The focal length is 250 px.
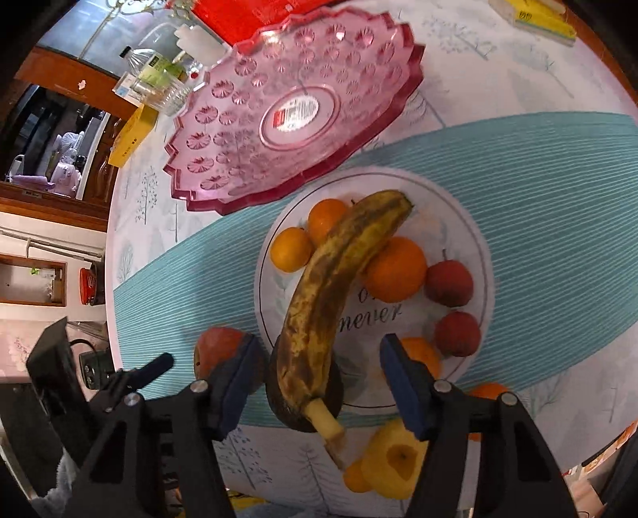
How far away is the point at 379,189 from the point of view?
18.7cm

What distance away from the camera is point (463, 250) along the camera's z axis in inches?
6.23

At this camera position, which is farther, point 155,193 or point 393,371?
point 155,193

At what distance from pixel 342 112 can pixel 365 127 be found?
4.24 inches

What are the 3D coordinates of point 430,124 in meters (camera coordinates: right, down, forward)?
(0.099, -0.134, 0.172)

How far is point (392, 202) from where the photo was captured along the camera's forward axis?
12.2cm

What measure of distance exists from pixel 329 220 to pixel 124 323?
44.2 cm

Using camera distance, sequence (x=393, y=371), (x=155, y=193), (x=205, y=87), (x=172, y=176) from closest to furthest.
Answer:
(x=393, y=371), (x=172, y=176), (x=205, y=87), (x=155, y=193)

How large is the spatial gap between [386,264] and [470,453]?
0.597 ft

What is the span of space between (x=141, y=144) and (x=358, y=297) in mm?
609

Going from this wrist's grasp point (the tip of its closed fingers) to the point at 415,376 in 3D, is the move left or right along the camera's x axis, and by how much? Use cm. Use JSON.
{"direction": "right", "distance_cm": 3.6}

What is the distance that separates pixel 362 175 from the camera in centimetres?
19.4

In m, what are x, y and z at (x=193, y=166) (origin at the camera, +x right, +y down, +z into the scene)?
(-0.132, -0.112, 0.211)

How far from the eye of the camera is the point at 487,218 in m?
0.151

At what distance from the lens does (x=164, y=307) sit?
28.7 centimetres

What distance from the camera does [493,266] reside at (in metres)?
0.148

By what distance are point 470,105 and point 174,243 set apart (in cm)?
38.3

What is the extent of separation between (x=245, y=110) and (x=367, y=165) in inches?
7.07

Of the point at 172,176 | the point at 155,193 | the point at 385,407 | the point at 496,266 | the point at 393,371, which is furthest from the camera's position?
the point at 155,193

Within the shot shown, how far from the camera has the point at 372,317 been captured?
182 mm

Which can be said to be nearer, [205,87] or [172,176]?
[172,176]

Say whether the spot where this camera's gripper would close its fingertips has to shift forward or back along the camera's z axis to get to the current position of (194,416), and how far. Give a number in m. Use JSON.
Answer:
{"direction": "back", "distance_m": 0.071}

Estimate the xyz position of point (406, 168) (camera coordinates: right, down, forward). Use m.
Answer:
(0.072, -0.087, 0.179)

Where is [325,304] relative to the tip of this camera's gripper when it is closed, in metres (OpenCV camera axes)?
(0.002, -0.019, 0.011)

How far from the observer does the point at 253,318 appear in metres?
0.225

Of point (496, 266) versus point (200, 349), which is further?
point (200, 349)

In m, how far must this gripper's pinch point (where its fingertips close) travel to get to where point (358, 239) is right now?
0.059
